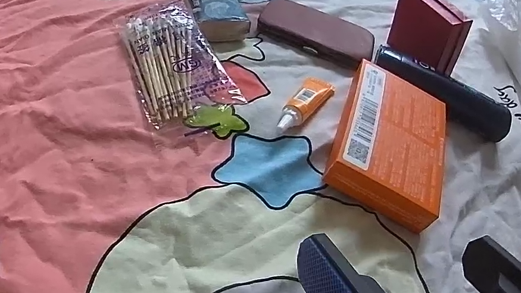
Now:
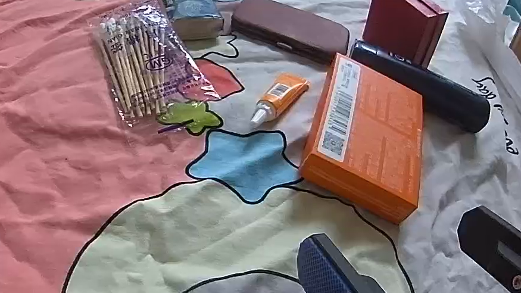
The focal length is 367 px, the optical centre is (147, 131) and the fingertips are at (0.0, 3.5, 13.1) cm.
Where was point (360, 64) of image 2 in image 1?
[385, 71]
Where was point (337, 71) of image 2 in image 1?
[363, 77]
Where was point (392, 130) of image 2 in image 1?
[415, 138]
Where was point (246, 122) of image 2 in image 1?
[272, 127]
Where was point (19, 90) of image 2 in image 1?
[44, 89]
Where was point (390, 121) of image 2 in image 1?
[413, 129]
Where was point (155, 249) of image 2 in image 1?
[180, 253]
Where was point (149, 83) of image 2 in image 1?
[176, 86]
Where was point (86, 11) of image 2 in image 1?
[111, 11]
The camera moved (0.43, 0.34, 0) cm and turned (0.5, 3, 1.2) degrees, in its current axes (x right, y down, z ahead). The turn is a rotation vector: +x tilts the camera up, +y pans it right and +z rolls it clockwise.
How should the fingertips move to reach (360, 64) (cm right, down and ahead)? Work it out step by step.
In image 1: (385, 71)
Lens distortion: too large to triangulate
Depth by eye ≈ 22.7 cm
Right of the camera ≈ 15.2 cm
Down from the camera ≈ -4.8 cm
From the fingertips = (right, down, depth) − fingertips = (15.2, -4.8, 22.7) − (0.0, 3.5, 13.1) = (15.2, -8.3, 9.6) cm
Between the fingers? no
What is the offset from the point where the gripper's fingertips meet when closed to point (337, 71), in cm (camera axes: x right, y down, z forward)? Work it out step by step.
In image 1: (363, 77)
Lens distortion: too large to triangulate
Depth by eye ≈ 22.2 cm
Right of the camera ≈ 12.9 cm
Down from the camera ≈ -4.1 cm
From the fingertips = (right, down, depth) − fingertips = (12.9, -4.1, 22.2) − (0.0, 3.5, 13.1) = (12.9, -7.6, 9.1) cm
Between the fingers? no
